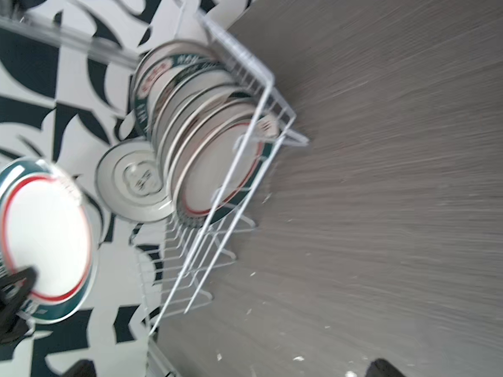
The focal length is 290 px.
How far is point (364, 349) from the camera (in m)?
0.298
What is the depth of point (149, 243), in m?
0.839
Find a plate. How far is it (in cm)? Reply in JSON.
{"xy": [130, 188], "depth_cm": 64.7}
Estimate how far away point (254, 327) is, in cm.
44.9
